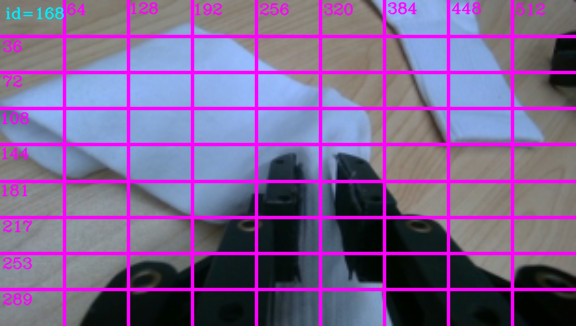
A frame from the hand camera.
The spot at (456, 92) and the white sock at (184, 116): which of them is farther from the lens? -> The spot at (456, 92).
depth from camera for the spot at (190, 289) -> Approximately 0.062 m.
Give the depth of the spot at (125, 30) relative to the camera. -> Approximately 0.150 m.
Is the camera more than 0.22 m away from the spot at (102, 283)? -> No.
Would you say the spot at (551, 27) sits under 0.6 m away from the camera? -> Yes.
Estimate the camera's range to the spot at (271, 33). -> Approximately 0.173 m.
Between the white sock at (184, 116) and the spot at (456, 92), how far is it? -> Approximately 0.159 m.
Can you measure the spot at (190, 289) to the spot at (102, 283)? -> Approximately 0.058 m.
